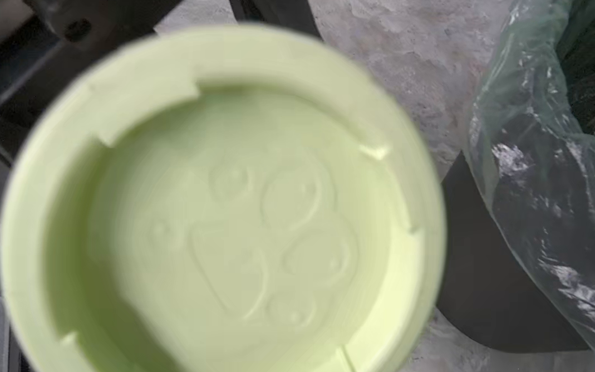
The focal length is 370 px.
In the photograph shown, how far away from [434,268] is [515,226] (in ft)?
0.373

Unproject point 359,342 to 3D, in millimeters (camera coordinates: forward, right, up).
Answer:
(77, 13, -31)

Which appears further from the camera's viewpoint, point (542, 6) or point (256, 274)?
point (542, 6)

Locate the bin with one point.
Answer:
(495,286)

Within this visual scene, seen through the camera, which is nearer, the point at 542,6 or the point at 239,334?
the point at 239,334

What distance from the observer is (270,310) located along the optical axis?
0.243 ft

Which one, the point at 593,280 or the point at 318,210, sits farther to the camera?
the point at 593,280

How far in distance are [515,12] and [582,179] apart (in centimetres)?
10.2

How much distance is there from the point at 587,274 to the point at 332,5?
1.592ft

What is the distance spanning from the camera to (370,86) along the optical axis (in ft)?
0.215

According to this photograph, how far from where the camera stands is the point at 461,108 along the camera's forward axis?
1.538 ft

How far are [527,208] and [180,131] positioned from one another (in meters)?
0.150

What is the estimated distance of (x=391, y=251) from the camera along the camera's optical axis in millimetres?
75

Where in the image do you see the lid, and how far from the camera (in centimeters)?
[223, 246], 7.2 centimeters

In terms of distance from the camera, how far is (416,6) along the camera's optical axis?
1.781 ft

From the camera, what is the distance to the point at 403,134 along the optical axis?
67mm

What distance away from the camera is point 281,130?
0.069 meters

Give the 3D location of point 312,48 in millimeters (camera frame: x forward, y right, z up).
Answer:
(64, 3, 21)

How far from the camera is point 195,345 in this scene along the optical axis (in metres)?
0.074
